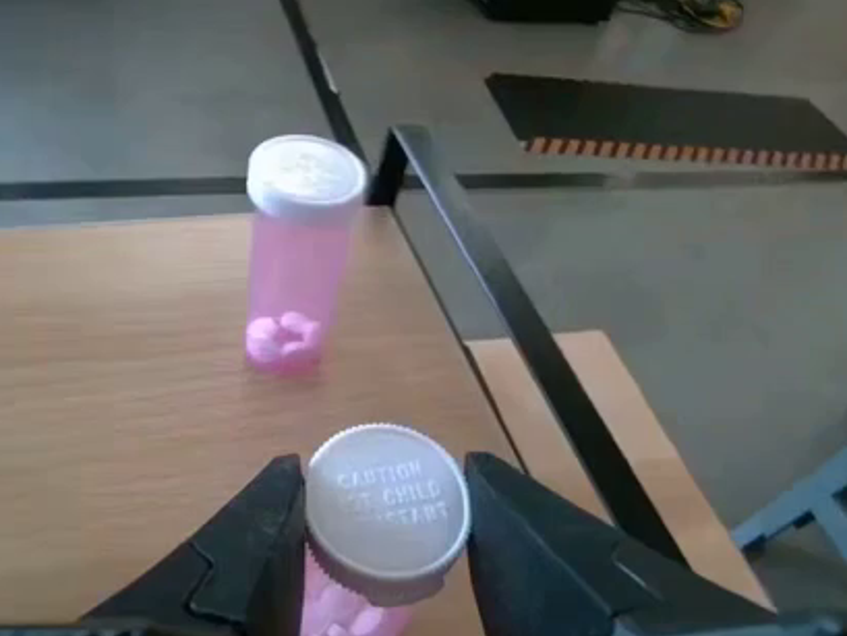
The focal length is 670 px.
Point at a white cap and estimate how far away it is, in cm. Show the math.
Position in the image: (388, 494)
Endpoints: (388, 425), (388, 605)
Apparent size = 605 − 425 = 180 px
Real size ≈ 2.7 cm
Depth = focal length × real size ÷ apparent size = 670 × 2.7 ÷ 180 = 10.1 cm
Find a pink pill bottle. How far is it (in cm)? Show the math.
Position in the image: (305, 172)
Endpoints: (250, 253), (347, 254)
Apparent size = √((347 − 250)² + (254 − 253)²) = 97 px
Real size ≈ 2.4 cm
Depth = focal length × real size ÷ apparent size = 670 × 2.4 ÷ 97 = 16.6 cm
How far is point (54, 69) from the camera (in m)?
2.015
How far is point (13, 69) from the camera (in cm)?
197.3
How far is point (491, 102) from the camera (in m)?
2.406
